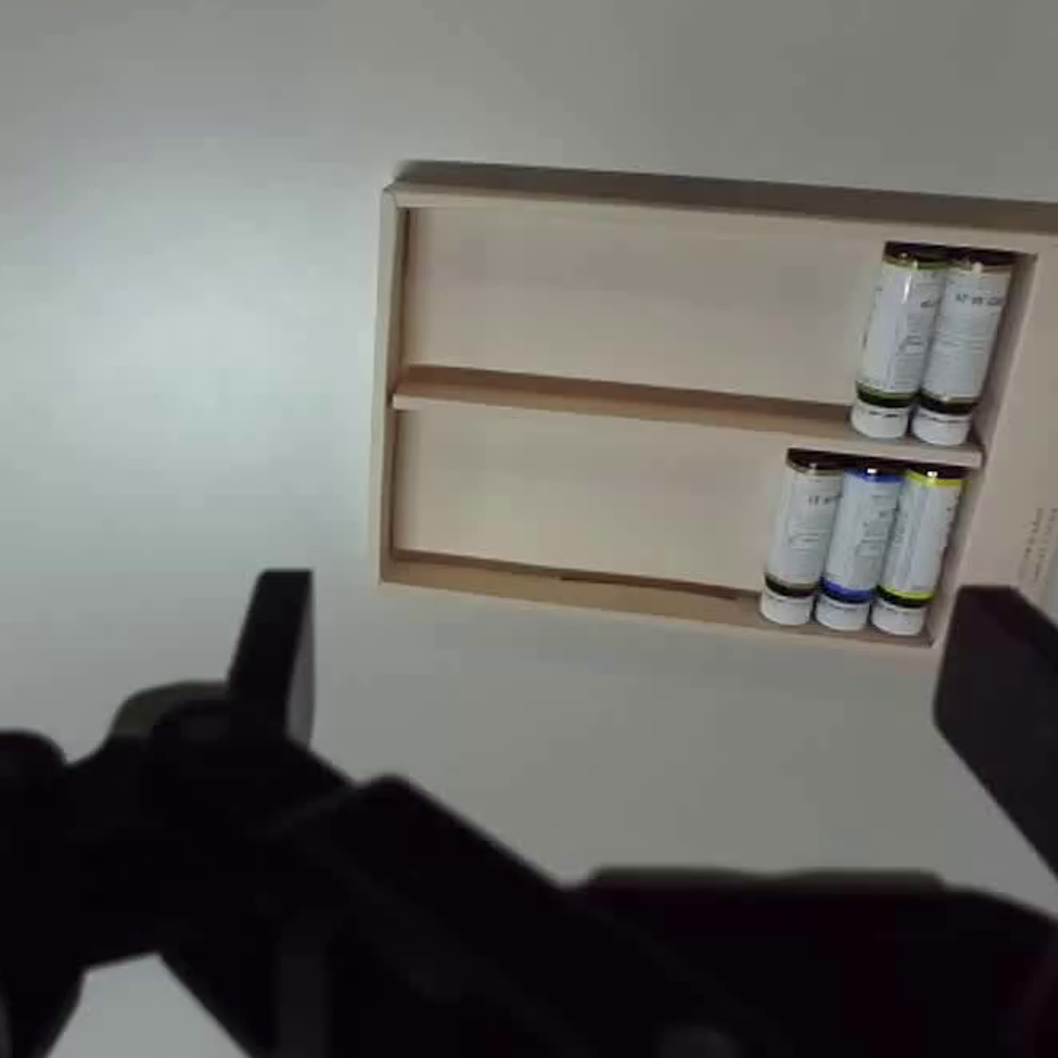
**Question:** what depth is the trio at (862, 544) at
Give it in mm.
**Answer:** It's about 502 mm away.

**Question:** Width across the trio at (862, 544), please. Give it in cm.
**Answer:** Close to 7.1 cm.

